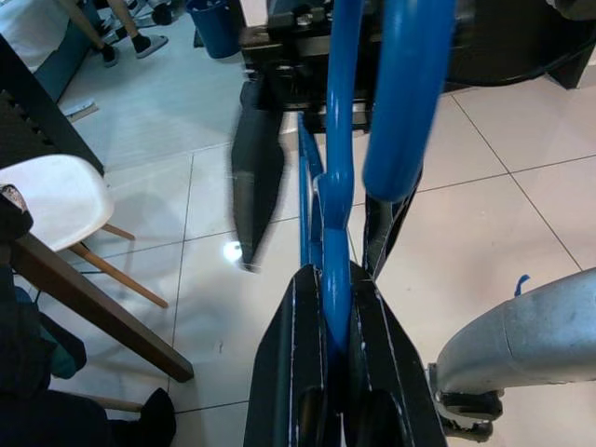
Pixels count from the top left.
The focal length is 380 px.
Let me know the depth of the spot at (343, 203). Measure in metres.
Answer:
0.094m.
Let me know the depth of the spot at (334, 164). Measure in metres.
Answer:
0.094m.
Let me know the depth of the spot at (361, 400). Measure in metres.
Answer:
0.065m.
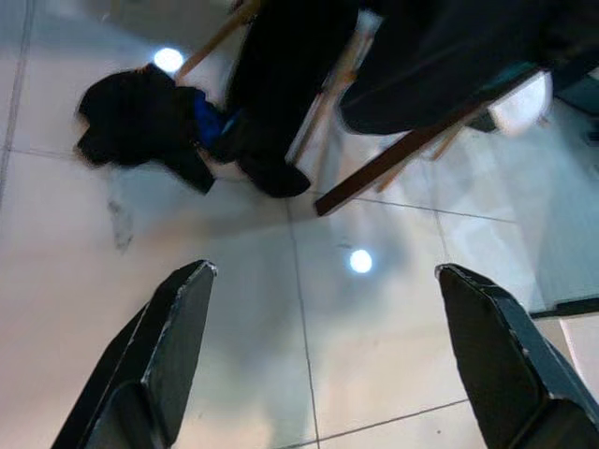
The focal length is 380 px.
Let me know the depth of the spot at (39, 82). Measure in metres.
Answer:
0.751m.
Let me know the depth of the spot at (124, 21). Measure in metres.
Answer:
0.885m.
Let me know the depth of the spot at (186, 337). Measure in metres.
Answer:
0.088m.
